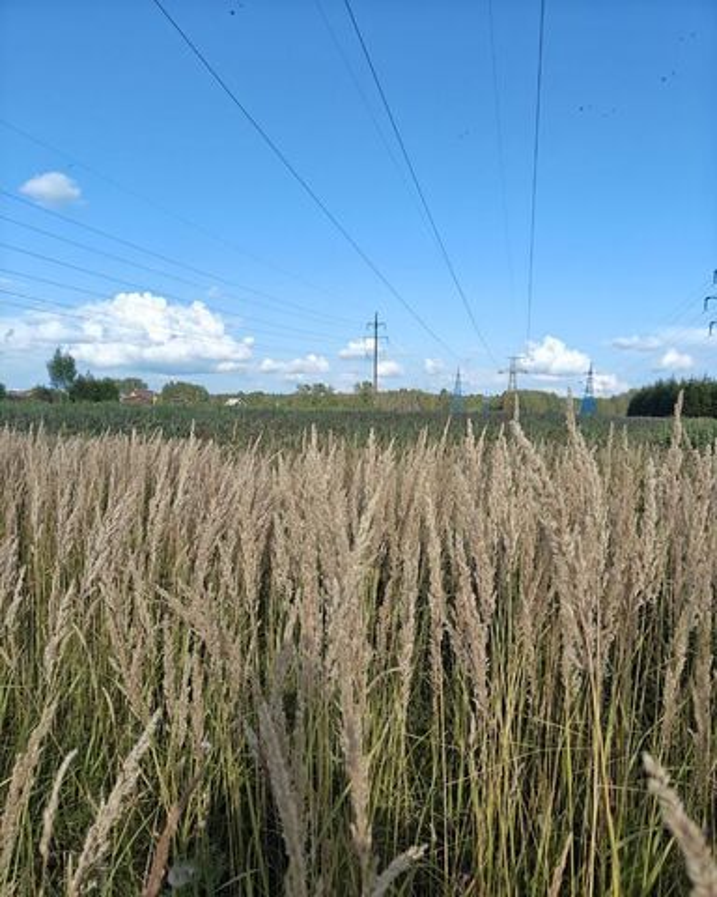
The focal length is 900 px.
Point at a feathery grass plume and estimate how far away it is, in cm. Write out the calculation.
Location: (53, 811)
Endpoints: (43, 888), (75, 748)
Span in the image = √((75 − 43)² + (888 − 748)²) = 144 px
Physical span ≈ 16.0 cm
Distance from the camera = focal length × physical span ÷ span in the image = 900 × 16.0 ÷ 144 = 100.0 cm
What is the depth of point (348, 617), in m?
1.290
